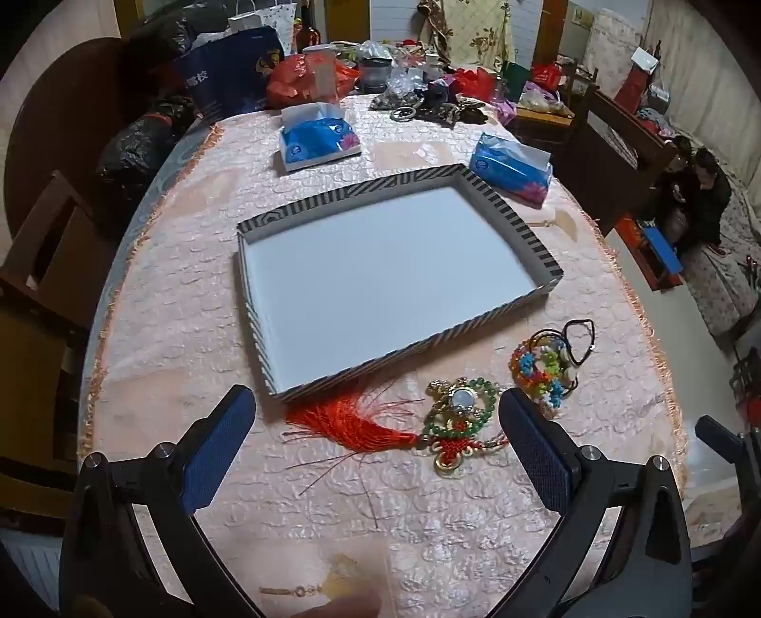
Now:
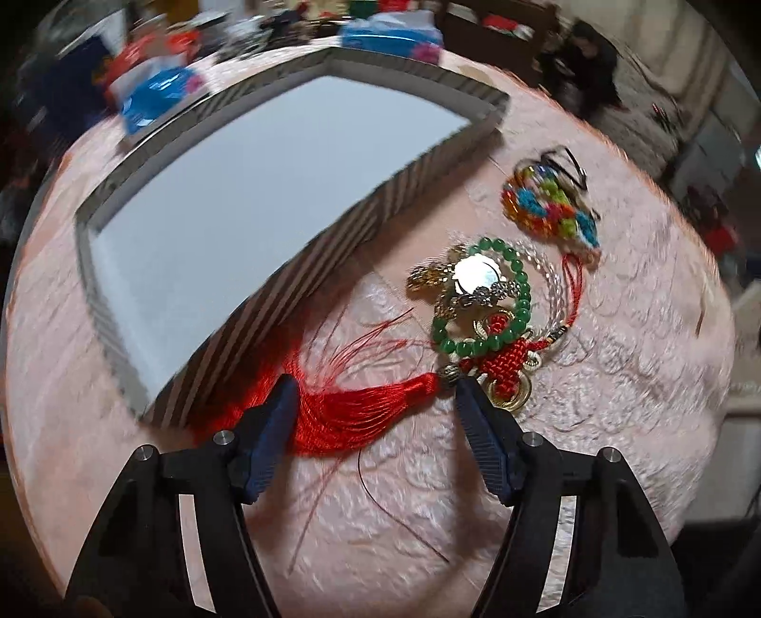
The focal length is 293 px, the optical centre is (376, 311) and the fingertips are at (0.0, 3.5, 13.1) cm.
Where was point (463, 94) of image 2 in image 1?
[535, 257]
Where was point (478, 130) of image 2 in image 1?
[529, 297]
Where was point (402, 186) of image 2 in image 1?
[451, 332]
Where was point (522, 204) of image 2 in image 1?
[520, 364]
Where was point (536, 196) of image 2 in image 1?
[535, 360]
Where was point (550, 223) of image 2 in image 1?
[532, 381]
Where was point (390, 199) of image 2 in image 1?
[441, 336]
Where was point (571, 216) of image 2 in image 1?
[547, 383]
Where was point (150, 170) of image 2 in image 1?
[301, 219]
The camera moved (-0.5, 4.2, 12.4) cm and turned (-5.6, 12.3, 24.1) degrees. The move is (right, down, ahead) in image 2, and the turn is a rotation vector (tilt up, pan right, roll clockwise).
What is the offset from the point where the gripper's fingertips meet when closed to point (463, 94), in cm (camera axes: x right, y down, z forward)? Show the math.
Same point in image 1: (535, 257)
Lens distortion: too large to triangulate
Depth by eye ≈ 20.3 cm
Right of the camera ≈ 7.8 cm
Down from the camera ≈ -19.6 cm
Offset = (right, down, depth) - fingertips = (7.8, -19.6, 20.3) - (0.0, 3.5, 13.1) = (7.8, -23.1, 7.2) cm
Would the fingertips close on that exact spot? no
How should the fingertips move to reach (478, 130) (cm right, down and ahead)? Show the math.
Same point in image 1: (529, 297)
Lens distortion: too large to triangulate
Depth by eye ≈ 16.8 cm
Right of the camera ≈ 7.2 cm
Down from the camera ≈ -12.6 cm
Offset = (right, down, depth) - fingertips = (7.2, -12.6, 16.8) - (0.0, 3.5, 13.1) = (7.2, -16.1, 3.7) cm
Would the fingertips close on that exact spot? no
